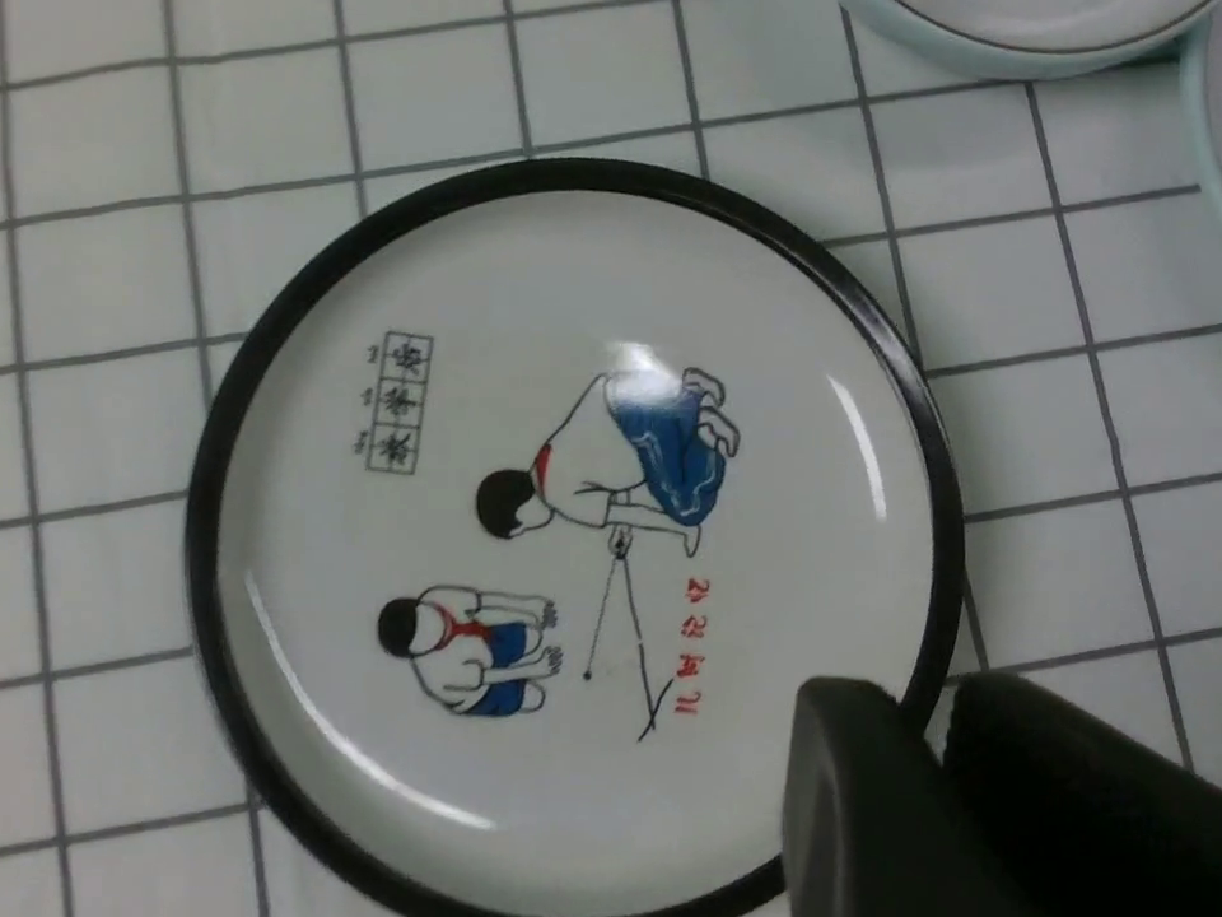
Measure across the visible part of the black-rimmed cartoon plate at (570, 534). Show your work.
Actual size ≈ 20.1 cm
Edge pixels: (185, 537), (962, 537)
Size in pixels = 962 - 185 = 777 px
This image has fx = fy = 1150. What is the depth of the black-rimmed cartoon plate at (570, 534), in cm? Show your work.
Distance from the camera = focal length * actual size / size in pixels = 1150 * 20.1 / 777 = 29.7 cm
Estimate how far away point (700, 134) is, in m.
0.337
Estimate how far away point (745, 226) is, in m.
0.307
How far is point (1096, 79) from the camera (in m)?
0.342
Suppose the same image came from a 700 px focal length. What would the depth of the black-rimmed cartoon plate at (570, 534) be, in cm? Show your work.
Distance from the camera = focal length * actual size / size in pixels = 700 * 20.1 / 777 = 18.1 cm
